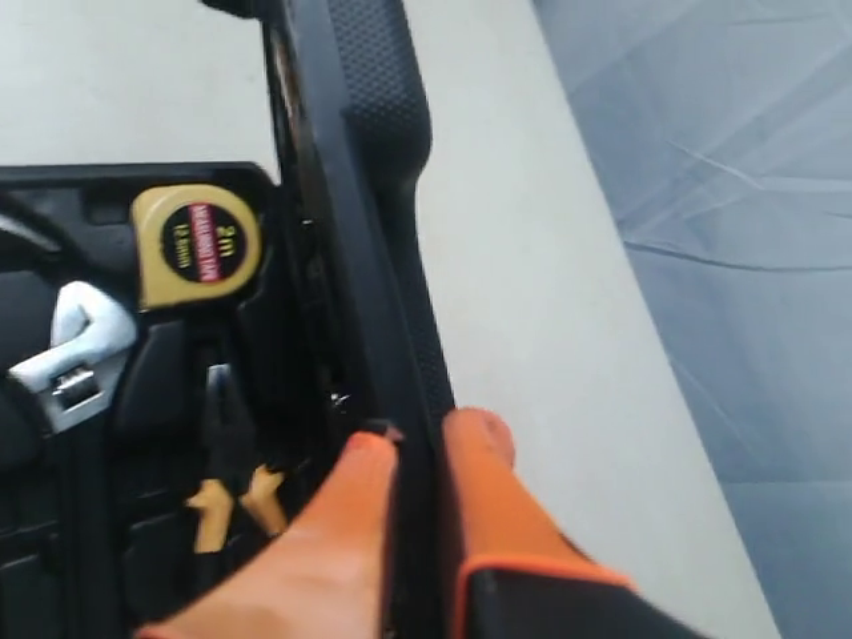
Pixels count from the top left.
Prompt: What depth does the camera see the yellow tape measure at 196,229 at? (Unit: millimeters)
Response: 286 mm

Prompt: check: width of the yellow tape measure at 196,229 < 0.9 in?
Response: No

